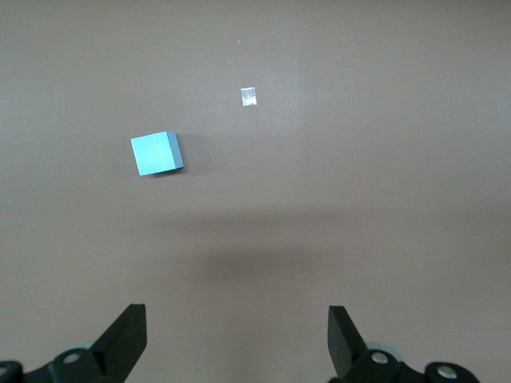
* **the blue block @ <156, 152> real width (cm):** 7
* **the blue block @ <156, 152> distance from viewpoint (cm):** 49
